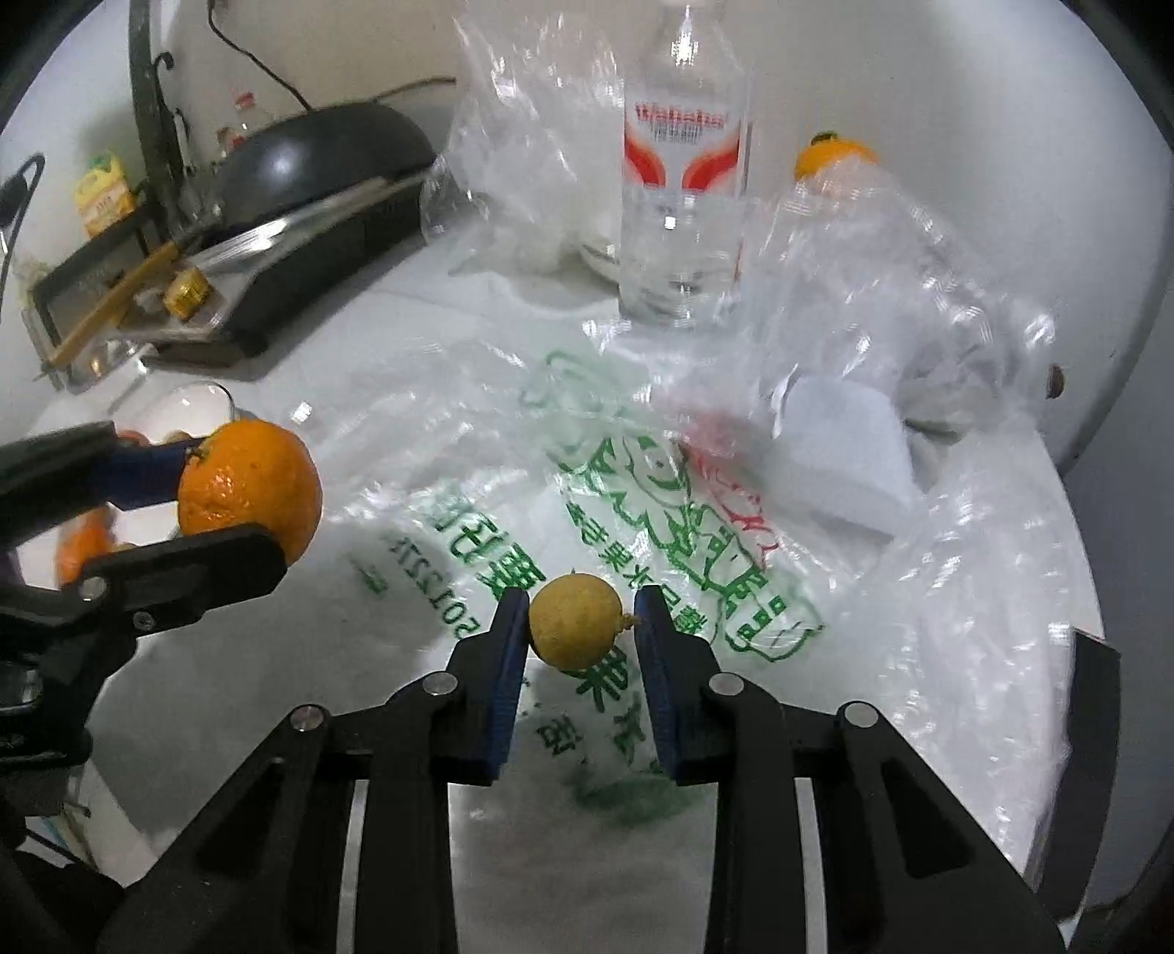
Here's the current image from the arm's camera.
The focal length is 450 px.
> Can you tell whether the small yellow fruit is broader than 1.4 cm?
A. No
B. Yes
B
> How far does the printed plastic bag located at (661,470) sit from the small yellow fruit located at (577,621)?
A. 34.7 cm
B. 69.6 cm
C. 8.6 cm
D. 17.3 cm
C
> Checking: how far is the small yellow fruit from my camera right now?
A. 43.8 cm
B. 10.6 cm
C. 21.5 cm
B
